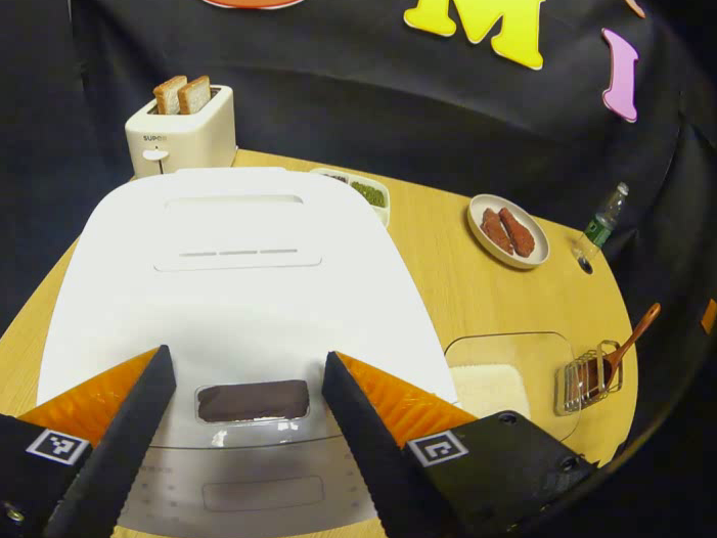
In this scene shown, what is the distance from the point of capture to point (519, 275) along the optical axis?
0.517m

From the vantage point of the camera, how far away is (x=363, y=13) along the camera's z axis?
0.440m

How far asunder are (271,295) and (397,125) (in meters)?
0.592

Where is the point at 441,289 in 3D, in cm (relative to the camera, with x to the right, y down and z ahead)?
(11.6, 3.4, 44.5)

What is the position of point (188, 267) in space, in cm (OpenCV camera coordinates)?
(-9.8, 0.1, 17.1)

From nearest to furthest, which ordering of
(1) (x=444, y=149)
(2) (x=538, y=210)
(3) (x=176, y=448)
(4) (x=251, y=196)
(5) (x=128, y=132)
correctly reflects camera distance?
(3) (x=176, y=448) → (4) (x=251, y=196) → (5) (x=128, y=132) → (1) (x=444, y=149) → (2) (x=538, y=210)

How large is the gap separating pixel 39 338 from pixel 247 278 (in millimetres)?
283

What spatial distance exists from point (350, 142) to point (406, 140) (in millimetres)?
125

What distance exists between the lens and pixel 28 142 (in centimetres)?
34.1

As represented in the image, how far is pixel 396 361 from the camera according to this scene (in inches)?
6.70

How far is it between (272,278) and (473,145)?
2.191 feet

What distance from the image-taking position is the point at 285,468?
0.122 meters

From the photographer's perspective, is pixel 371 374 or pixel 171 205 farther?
pixel 171 205

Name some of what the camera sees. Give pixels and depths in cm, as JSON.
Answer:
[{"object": "closed rice cooker", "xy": [235, 272], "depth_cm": 17.9}]

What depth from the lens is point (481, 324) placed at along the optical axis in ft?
1.375

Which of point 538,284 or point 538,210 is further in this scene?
point 538,210

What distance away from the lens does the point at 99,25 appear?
1.047 ft

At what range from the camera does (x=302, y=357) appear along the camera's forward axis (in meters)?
0.159
